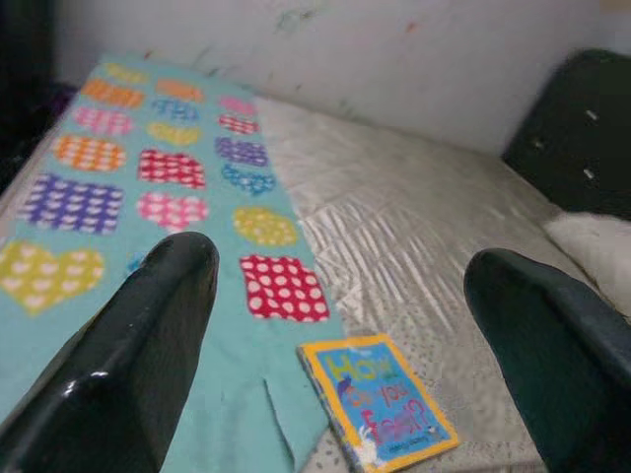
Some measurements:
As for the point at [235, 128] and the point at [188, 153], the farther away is the point at [235, 128].
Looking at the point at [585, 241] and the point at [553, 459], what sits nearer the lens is the point at [553, 459].
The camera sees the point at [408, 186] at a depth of 1214 millimetres.
